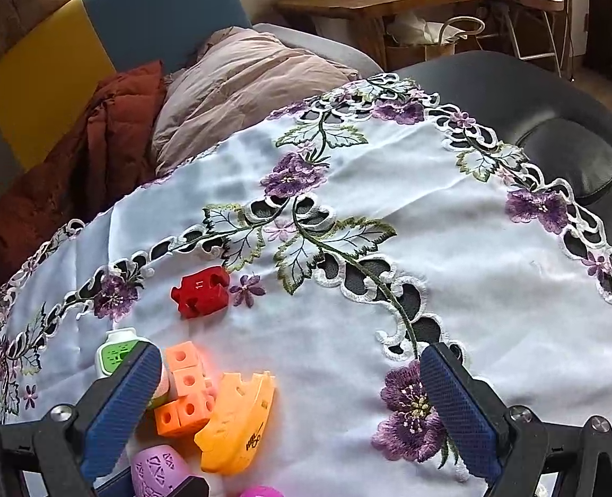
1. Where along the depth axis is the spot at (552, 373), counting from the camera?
Approx. 5.8 inches
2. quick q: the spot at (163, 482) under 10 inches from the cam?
Yes
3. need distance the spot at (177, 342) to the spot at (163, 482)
Approx. 4.4 inches
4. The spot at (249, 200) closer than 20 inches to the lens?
Yes
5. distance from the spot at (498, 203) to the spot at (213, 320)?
Approx. 9.6 inches
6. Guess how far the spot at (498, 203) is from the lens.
Approx. 9.1 inches
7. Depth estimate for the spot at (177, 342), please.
Approx. 9.1 inches
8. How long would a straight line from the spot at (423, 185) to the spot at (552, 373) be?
Approx. 7.1 inches
